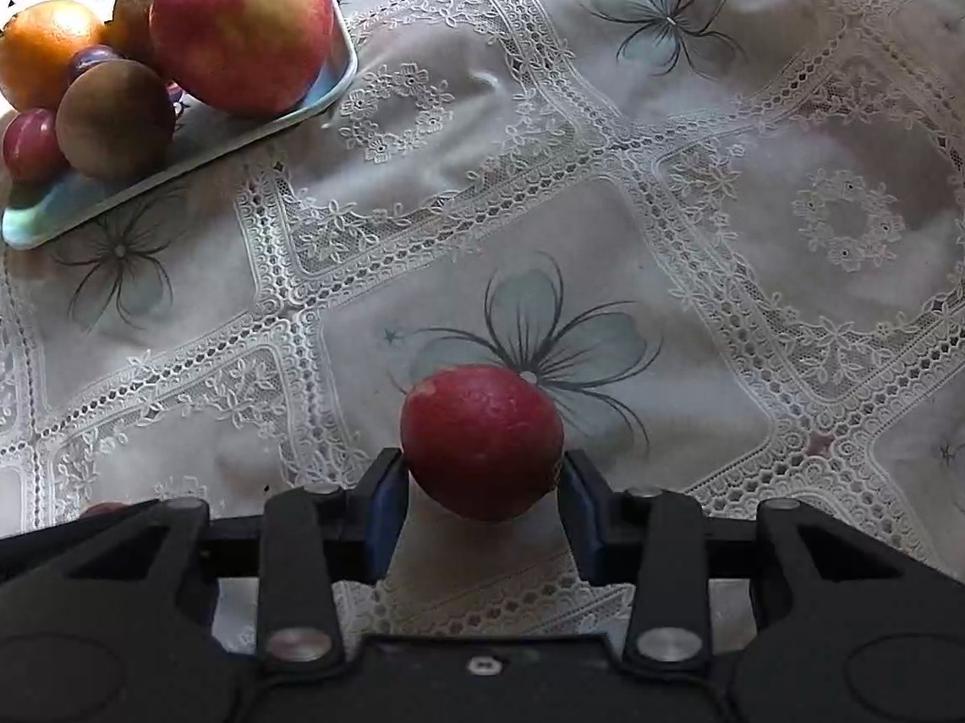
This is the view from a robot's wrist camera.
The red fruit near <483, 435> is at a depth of 13 centimetres.
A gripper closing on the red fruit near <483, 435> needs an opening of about 3 centimetres.
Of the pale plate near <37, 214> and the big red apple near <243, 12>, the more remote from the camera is the pale plate.
